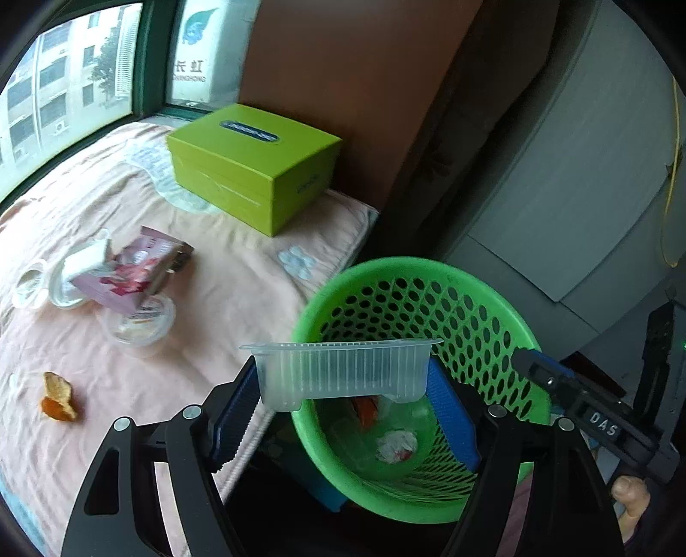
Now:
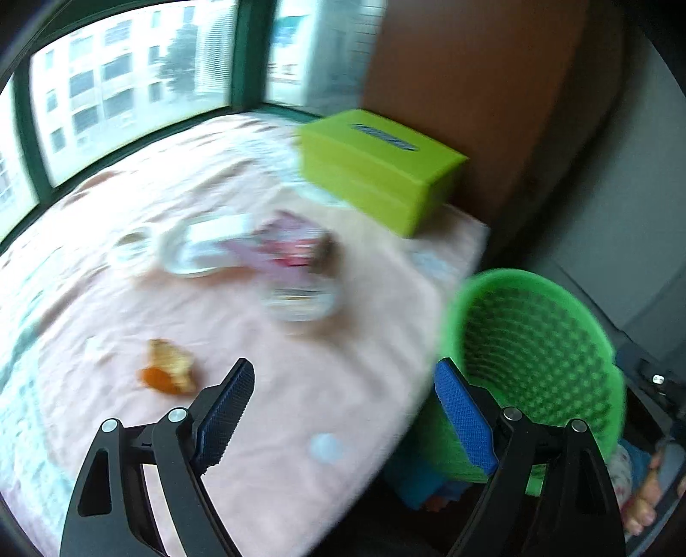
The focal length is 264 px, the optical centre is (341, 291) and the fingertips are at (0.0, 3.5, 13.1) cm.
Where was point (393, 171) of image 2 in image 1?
[247, 169]
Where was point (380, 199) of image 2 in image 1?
[241, 199]
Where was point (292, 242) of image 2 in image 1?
[140, 264]
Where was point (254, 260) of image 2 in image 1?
[96, 293]
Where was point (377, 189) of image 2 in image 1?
[235, 189]
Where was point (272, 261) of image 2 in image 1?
[110, 290]
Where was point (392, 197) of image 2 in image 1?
[248, 197]
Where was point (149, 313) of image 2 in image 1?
[46, 346]
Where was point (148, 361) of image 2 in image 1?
[45, 393]
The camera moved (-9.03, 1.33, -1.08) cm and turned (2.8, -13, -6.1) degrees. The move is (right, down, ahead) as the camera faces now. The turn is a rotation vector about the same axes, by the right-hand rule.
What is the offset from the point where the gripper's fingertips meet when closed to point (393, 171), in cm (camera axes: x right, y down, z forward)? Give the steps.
In image 1: (247, 169)
Lens distortion: too large to triangulate
Depth by eye ~ 27.2 cm
Right of the camera ~ 5.8 cm
Down from the camera ~ -13.5 cm
From the fingertips = (right, down, depth) - fingertips = (5.8, -13.5, 27.2) - (0.0, 3.5, 13.1) = (5.8, -17.0, 14.1) cm
Would the fingertips close on that exact spot? no
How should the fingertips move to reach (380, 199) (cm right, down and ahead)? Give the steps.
In image 1: (241, 199)
Lens distortion: too large to triangulate
Depth by eye ~ 31.5 cm
Right of the camera ~ 4.8 cm
Down from the camera ~ -11.5 cm
From the fingertips = (right, down, depth) - fingertips = (4.8, -11.5, 31.5) - (0.0, 3.5, 13.1) = (4.8, -15.0, 18.4) cm
Would the fingertips close on that exact spot? no
